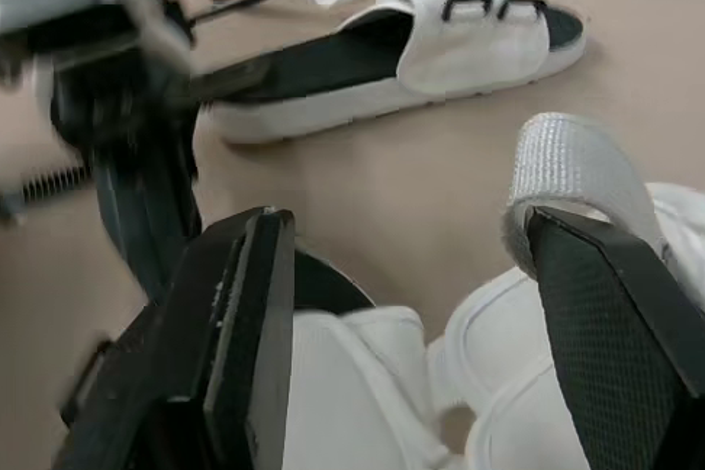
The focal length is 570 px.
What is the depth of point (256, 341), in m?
0.06
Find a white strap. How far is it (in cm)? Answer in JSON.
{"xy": [570, 166], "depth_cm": 10.1}
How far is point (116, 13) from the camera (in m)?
0.19
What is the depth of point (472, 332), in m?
0.20
